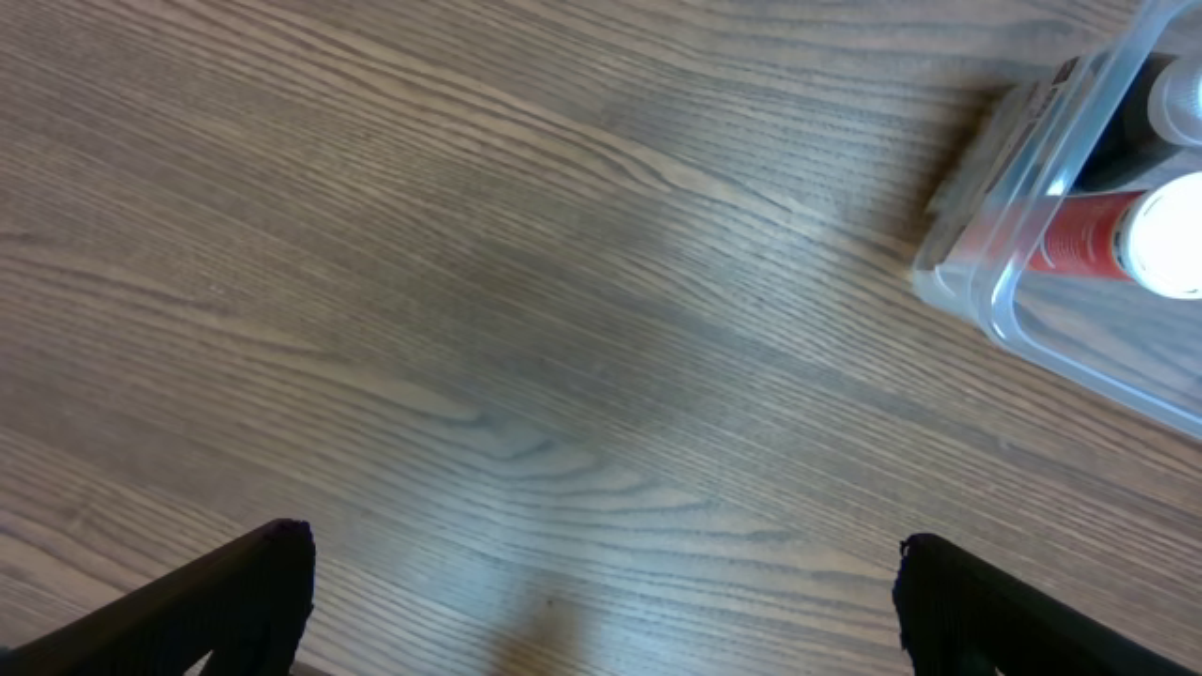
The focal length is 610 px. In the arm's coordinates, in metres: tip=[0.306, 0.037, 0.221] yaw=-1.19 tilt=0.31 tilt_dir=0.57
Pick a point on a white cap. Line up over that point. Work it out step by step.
White cap: pixel (1161, 228)
Where the gripper would land: (627, 338)
Offset right in the image ≈ 0.150 m
Offset up in the image ≈ 0.055 m
Image right, in the arm's axes = (cos(yaw), sin(yaw)) = (cos(-1.19), sin(-1.19)) = (0.372, -0.928)
Image up, in the arm's axes = (-sin(yaw), cos(yaw)) = (0.928, 0.372)
Move = offset right × image right + offset up × image up = 0.150 × (0.372, -0.928) + 0.055 × (0.928, 0.372) = (0.107, -0.119) m
Target = tip + move = (0.306, 0.037) + (0.107, -0.119) = (0.413, -0.082) m
Distance to move = √(0.107² + (-0.119)²) = 0.160 m
Lined up before moving (within 0.02 m)? 0.160 ≥ 0.02, so no
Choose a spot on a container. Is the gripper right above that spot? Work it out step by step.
Container: pixel (1095, 327)
Where the gripper would land: (627, 338)
Offset right in the image ≈ 0.237 m
Offset up in the image ≈ 0.011 m
Image right, in the arm's axes = (cos(yaw), sin(yaw)) = (cos(-1.19), sin(-1.19)) = (0.372, -0.928)
Image up, in the arm's axes = (-sin(yaw), cos(yaw)) = (0.928, 0.372)
Move = offset right × image right + offset up × image up = 0.237 × (0.372, -0.928) + 0.011 × (0.928, 0.372) = (0.098, -0.216) m
Target = tip + move = (0.306, 0.037) + (0.098, -0.216) = (0.404, -0.179) m
Distance to move = √(0.098² + (-0.216)²) = 0.237 m
Lined up (within 0.02 m)? 0.237 ≥ 0.02, so no
